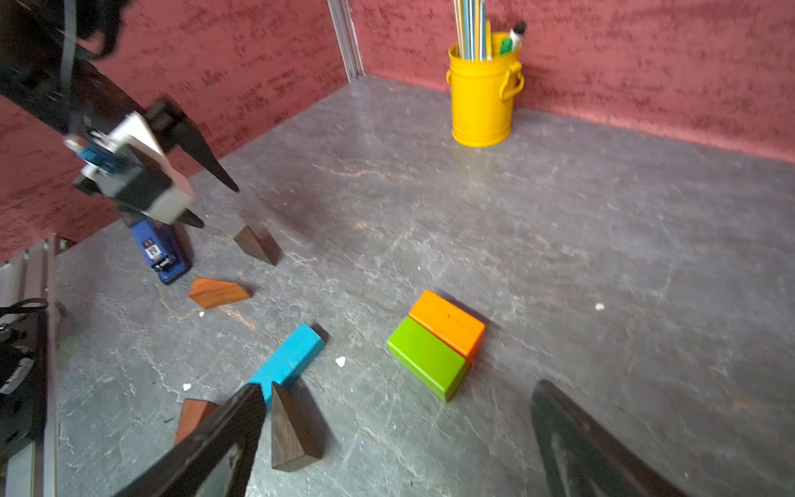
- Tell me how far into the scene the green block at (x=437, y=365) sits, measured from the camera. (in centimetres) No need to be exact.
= 22
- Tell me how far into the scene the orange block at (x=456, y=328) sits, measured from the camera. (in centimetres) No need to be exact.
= 23
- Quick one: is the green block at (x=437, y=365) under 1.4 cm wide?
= no
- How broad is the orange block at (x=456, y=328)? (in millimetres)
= 30
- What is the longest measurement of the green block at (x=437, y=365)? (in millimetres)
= 64
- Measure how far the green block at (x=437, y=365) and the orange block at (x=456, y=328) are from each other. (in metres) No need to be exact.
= 0.03
